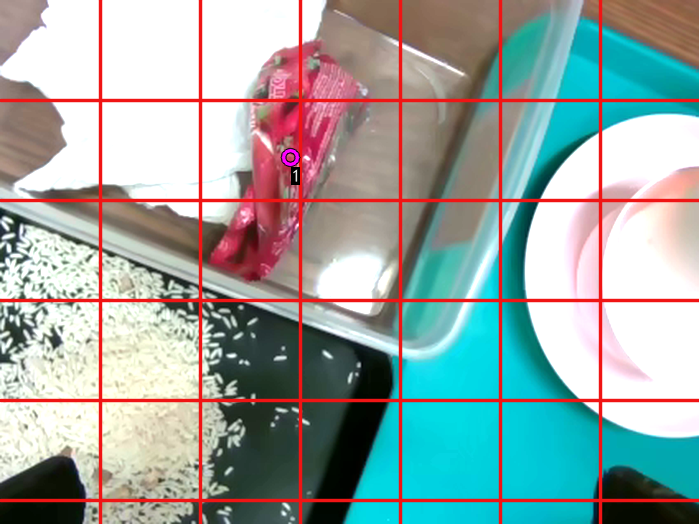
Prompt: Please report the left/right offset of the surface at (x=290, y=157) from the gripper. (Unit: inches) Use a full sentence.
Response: Relative to the jaws, the side-to-side position of the surface at (x=290, y=157) is 0.9 inches to the left.

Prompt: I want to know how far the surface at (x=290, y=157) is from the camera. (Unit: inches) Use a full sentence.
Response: The surface at (x=290, y=157) appears at a camera distance of 9.7 inches.

